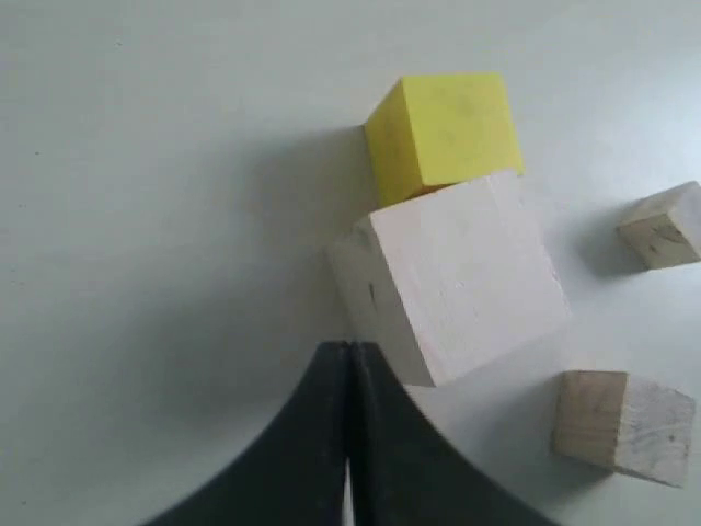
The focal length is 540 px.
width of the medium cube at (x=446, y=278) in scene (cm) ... 10.5
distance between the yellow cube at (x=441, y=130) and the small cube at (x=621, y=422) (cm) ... 17.9
